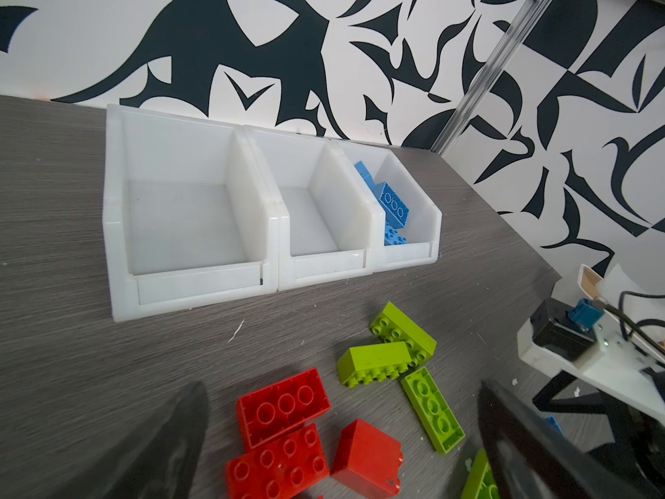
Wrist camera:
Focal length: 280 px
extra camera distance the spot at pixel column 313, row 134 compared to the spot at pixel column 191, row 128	12 inches
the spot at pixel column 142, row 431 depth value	3 inches
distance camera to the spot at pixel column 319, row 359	11 inches
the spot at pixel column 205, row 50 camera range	16 inches
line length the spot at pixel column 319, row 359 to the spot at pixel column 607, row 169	28 inches
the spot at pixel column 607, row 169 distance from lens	22 inches
